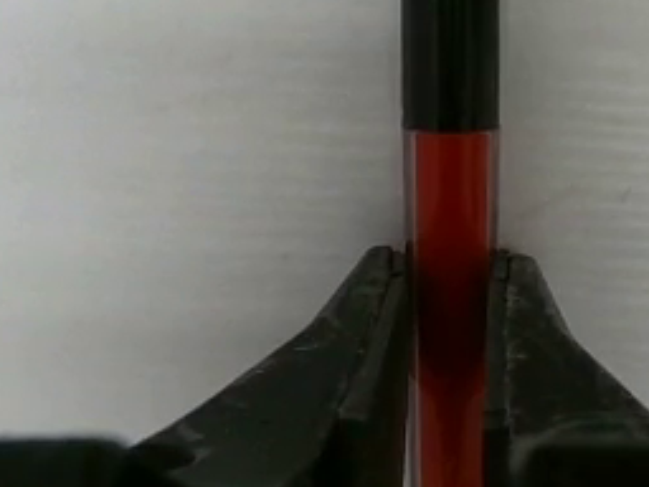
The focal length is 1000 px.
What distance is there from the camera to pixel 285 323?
6.24 inches

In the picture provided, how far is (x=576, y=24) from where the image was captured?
13.7 cm

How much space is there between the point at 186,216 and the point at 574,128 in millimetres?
60

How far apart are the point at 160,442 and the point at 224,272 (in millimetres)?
75

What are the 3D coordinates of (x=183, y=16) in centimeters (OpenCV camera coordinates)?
(-2.0, -3.3, 14.7)

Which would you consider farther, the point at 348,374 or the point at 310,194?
the point at 310,194

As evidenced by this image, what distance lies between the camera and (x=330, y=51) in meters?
0.145

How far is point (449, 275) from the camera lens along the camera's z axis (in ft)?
0.454

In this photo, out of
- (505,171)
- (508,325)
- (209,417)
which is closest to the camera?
(209,417)

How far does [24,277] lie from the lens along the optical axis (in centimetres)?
16.3

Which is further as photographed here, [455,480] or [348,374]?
[455,480]

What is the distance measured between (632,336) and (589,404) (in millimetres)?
68

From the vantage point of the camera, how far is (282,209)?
0.502 feet

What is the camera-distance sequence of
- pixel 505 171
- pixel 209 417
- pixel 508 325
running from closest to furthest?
pixel 209 417
pixel 508 325
pixel 505 171

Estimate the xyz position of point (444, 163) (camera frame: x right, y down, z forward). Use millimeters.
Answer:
(16, -11, 133)

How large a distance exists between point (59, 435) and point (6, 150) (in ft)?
0.161

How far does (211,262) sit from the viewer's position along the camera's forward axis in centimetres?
15.7

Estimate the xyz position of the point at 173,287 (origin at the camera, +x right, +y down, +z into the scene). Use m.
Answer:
(-0.023, 0.007, 0.160)

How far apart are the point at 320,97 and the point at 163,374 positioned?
0.051 meters

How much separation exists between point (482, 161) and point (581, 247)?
24 mm

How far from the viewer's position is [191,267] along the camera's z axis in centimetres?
15.8

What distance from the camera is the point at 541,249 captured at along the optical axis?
148 mm

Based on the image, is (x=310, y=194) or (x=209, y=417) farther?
(x=310, y=194)
